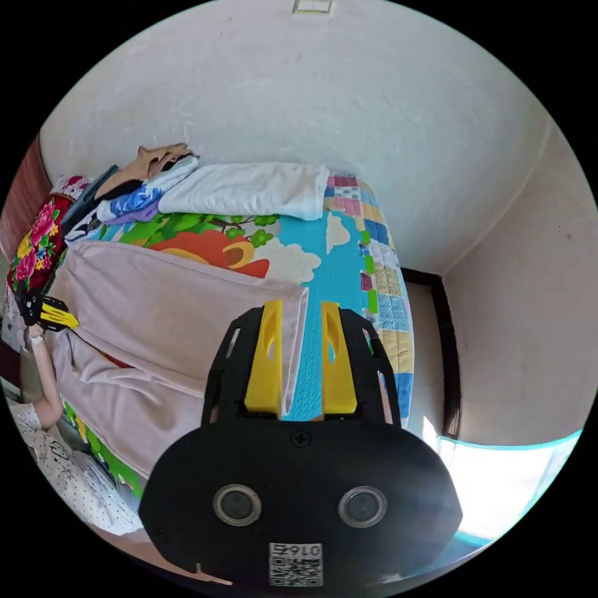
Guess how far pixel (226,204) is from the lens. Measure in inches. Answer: 15.3
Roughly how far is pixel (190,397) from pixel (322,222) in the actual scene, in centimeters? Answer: 47.7
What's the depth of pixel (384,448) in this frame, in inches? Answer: 1.6
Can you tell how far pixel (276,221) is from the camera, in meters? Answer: 0.430
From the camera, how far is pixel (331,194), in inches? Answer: 20.1
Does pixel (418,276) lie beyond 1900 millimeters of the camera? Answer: no
